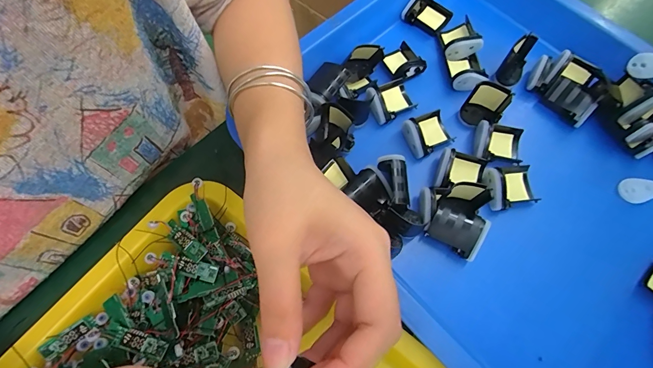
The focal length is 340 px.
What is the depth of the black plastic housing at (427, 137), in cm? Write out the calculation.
Edge pixels: (406, 142), (443, 125)
Actual size: about 3.7 cm
Apparent size = sqrt((443 - 406)^2 + (142 - 125)^2) = 41 px
Depth = focal length * actual size / apparent size = 340 * 3.7 / 41 = 30.7 cm
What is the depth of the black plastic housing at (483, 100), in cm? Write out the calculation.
Edge pixels: (498, 84), (471, 125)
Actual size: about 4.4 cm
Apparent size = sqrt((498 - 471)^2 + (125 - 84)^2) = 49 px
Depth = focal length * actual size / apparent size = 340 * 4.4 / 49 = 30.5 cm
